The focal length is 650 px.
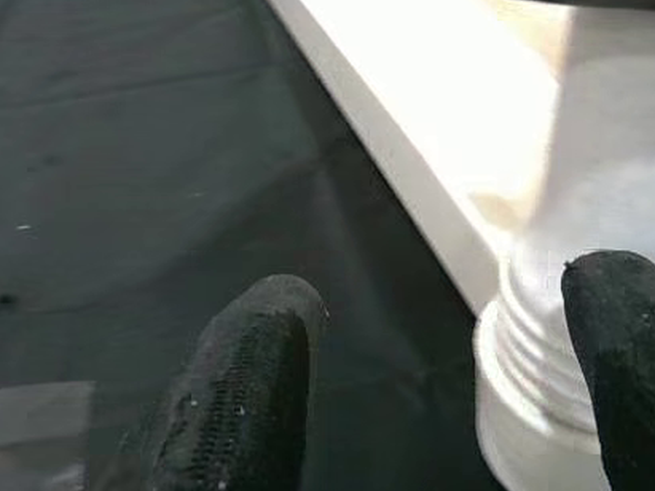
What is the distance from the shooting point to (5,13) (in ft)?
1.55

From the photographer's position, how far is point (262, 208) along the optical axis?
276mm

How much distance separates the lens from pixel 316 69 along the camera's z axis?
1.129 feet

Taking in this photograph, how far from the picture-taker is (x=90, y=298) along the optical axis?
244 millimetres

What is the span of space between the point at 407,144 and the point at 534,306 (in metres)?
0.12

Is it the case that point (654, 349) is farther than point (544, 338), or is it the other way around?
point (544, 338)

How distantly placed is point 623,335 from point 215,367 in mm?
47

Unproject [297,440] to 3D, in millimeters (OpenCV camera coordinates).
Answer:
(-4, 24, 81)

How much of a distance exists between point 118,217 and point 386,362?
0.14 metres

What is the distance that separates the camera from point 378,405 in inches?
7.75

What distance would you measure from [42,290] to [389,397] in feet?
0.45

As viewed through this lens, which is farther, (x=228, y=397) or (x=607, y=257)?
(x=607, y=257)

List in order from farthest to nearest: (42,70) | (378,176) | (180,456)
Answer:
(42,70) → (378,176) → (180,456)

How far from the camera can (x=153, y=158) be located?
1.023 ft

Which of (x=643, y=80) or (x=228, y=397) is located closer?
(x=228, y=397)

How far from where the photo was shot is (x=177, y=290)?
242 millimetres

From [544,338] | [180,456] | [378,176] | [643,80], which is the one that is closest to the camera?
[180,456]

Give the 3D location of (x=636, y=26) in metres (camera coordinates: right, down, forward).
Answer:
(0.044, -0.032, 0.088)

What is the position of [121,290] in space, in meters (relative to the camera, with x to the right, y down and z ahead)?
(-0.074, 0.016, 0.245)

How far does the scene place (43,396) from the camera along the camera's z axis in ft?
0.70

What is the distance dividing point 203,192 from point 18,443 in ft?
0.41

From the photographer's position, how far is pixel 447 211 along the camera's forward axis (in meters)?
0.22

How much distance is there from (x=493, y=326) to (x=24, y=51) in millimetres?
377
